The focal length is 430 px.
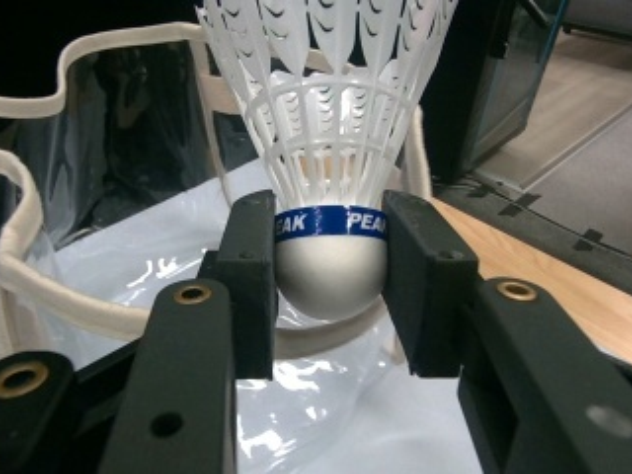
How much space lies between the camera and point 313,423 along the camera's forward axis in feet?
0.959

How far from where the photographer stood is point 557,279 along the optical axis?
1.396 ft

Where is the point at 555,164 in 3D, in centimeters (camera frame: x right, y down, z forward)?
(101.8, -30.6, 186.2)

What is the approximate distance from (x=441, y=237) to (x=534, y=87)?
212.4 cm

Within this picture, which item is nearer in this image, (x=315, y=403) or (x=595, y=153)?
(x=315, y=403)

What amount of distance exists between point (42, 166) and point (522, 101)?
1967 mm

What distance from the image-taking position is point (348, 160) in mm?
99

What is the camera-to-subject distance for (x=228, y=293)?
73 millimetres

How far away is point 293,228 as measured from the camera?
0.317ft

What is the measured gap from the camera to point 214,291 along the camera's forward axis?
7.3 centimetres

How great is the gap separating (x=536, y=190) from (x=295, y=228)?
6.080 ft

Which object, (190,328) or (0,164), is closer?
(190,328)

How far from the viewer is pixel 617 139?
2036 mm

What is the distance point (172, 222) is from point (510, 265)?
349 millimetres

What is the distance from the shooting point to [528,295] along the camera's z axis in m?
0.075

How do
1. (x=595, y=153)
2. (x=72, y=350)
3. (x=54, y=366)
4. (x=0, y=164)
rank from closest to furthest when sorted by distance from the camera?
(x=54, y=366) → (x=0, y=164) → (x=72, y=350) → (x=595, y=153)

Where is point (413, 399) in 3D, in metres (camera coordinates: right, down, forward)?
(0.069, 0.115, 0.307)
